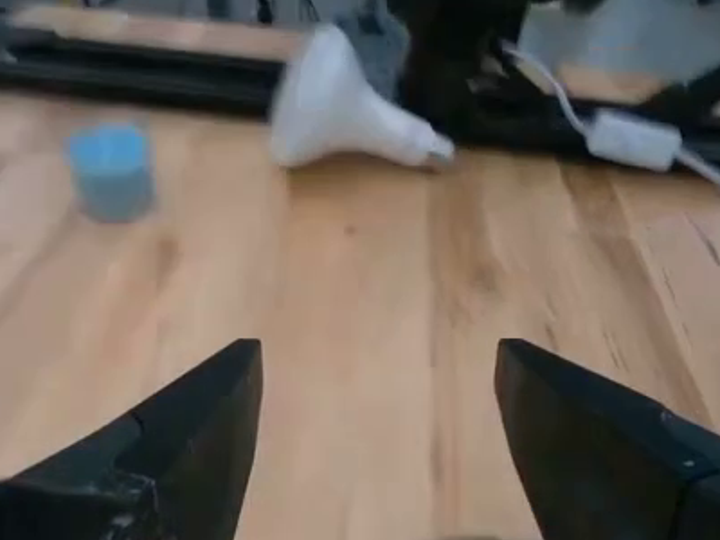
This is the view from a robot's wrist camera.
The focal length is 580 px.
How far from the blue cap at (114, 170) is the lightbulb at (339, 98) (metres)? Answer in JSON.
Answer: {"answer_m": 0.143}
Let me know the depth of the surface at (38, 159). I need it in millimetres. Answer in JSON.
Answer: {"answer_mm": 384}
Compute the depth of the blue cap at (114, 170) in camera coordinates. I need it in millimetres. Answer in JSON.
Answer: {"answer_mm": 326}
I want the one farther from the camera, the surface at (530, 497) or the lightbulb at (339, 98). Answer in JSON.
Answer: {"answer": "lightbulb at (339, 98)"}
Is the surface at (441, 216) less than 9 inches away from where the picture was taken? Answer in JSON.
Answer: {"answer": false}
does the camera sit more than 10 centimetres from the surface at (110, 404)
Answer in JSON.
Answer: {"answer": true}
